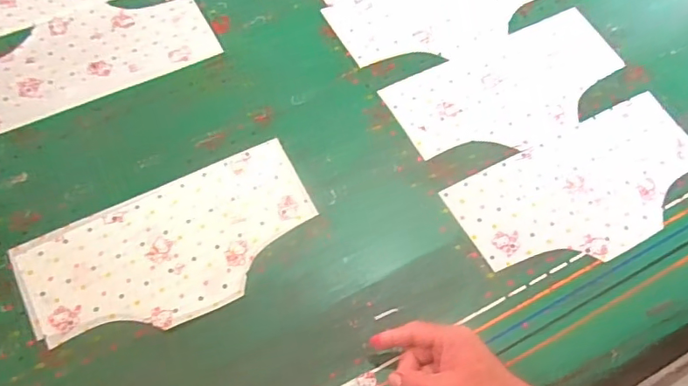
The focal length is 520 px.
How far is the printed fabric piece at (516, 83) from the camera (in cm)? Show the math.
Opposite edges: (409, 139), (613, 50)
Physical span ≈ 29.7 cm
Span in the image = √((613 - 409)² + (139 - 50)²) = 223 px
Distance from the camera = focal length · physical span / span in the image = 520 · 29.7 / 223 = 69.3 cm
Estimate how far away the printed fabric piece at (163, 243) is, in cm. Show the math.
Opposite edges: (27, 317), (311, 198)
Physical span ≈ 35.2 cm
Span in the image = √((311 - 27)² + (317 - 198)²) = 308 px
Distance from the camera = focal length · physical span / span in the image = 520 · 35.2 / 308 = 59.4 cm
